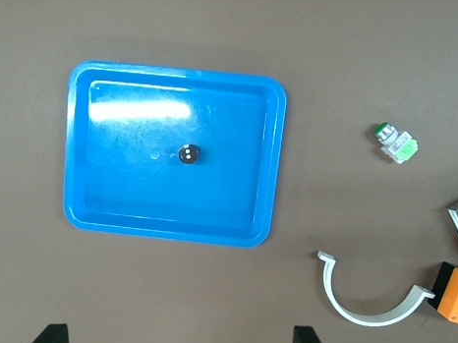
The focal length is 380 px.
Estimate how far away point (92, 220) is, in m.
0.62
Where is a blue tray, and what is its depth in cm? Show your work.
Pixel: (135, 115)
Opposite edges: (67, 143), (277, 163)
Size in the image = √((277 - 67)² + (163 - 143)²) = 211 px
Real size ≈ 33.1 cm
Depth = focal length × real size / size in the image = 380 × 33.1 / 211 = 59.6 cm
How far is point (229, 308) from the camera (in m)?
0.66
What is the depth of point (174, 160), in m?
0.62
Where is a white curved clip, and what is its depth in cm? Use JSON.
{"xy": [419, 293], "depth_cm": 61.9}
